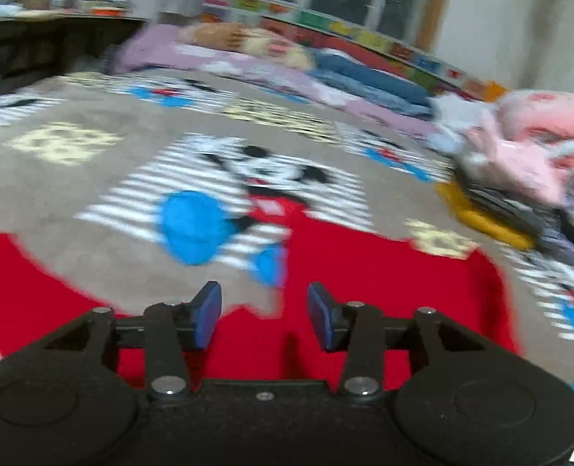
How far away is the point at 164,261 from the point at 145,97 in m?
0.58

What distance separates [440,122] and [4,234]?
1508mm

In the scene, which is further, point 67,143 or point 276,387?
point 67,143

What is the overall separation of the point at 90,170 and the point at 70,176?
0.03 m

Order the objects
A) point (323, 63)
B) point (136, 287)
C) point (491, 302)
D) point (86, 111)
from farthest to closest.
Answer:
1. point (323, 63)
2. point (86, 111)
3. point (491, 302)
4. point (136, 287)

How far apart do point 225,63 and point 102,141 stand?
937mm

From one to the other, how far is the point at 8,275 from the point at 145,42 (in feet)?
4.79

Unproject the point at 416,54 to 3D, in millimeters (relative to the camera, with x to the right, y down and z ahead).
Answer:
(733, -966, 1498)

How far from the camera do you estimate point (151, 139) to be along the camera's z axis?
46.1 cm

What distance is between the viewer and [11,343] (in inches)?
5.20

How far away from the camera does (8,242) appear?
0.612 ft

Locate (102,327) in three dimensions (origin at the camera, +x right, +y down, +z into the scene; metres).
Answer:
(-0.051, 0.028, 0.079)

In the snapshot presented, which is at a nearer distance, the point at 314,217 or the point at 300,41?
the point at 314,217

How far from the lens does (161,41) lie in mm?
1207

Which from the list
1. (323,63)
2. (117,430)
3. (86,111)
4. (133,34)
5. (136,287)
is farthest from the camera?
(133,34)

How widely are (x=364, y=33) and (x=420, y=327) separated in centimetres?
179.2

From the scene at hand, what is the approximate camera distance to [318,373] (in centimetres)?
20.1

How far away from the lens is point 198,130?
556 millimetres

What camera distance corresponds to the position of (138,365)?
15.9cm

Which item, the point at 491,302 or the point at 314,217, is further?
the point at 314,217

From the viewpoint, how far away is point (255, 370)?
7.45 inches

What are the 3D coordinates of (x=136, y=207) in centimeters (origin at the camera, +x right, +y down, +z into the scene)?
(-14.9, -2.4, 29.8)

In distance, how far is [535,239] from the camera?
545mm
